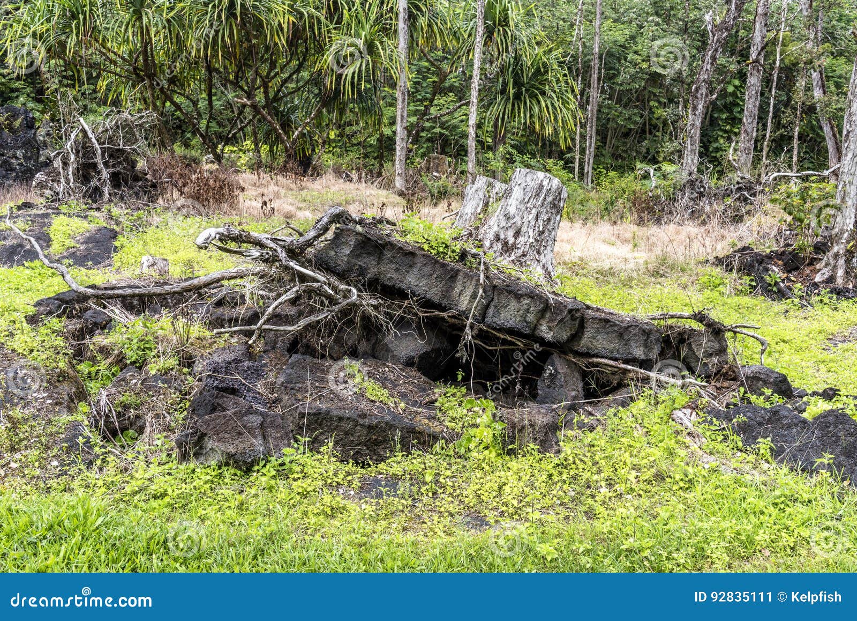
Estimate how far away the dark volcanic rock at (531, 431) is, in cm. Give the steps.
Endpoints: (497, 418), (558, 418)
Actual span: about 38.3 cm
Span in pixels = 558 - 497 = 61 px
Focal length: about 640 px
Distance = focal length * actual span / span in pixels = 640 * 38.3 / 61 = 401.8 cm
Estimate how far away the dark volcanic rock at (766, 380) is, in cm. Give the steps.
Endpoints: (740, 378), (791, 384)
Actual span: about 36.9 cm
Span in pixels = sqrt((791 - 740)^2 + (384 - 378)^2) = 51 px
Distance = focal length * actual span / span in pixels = 640 * 36.9 / 51 = 463.1 cm
